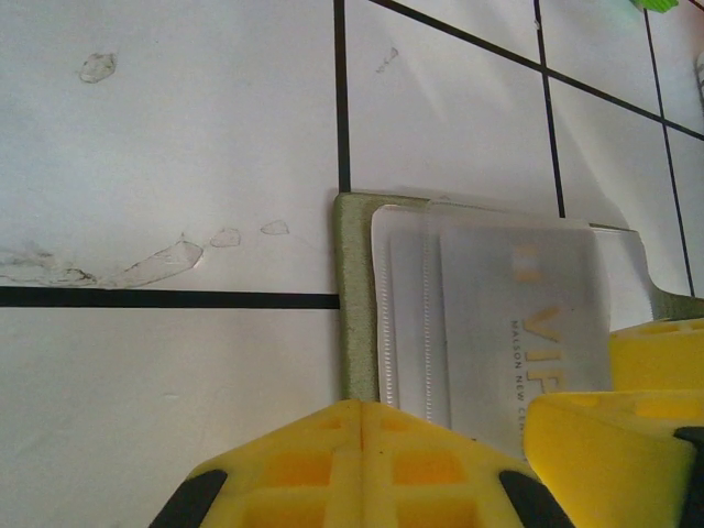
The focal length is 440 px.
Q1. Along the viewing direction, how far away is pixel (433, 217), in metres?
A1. 0.124 metres

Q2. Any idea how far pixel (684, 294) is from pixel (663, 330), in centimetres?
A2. 10.9 centimetres

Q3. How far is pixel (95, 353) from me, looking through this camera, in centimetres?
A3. 8.7 centimetres

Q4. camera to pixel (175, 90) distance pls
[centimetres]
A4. 10.4 centimetres

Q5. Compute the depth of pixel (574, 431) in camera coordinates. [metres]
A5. 0.085 metres

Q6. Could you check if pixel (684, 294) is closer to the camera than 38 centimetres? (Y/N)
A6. Y

